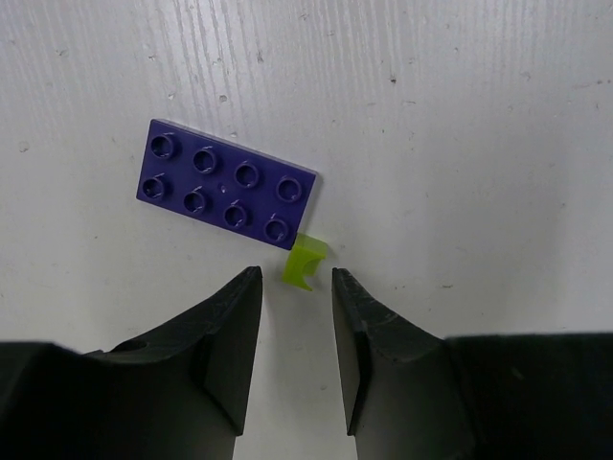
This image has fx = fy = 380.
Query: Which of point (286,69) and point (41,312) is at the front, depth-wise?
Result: That's point (286,69).
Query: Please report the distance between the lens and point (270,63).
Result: Close to 13 cm.
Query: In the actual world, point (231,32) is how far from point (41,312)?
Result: It comes to 15 cm.
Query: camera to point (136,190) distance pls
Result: The camera is 15 cm from point (136,190).
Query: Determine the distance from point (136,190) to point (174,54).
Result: It comes to 5 cm.
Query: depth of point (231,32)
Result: That's 13 cm.
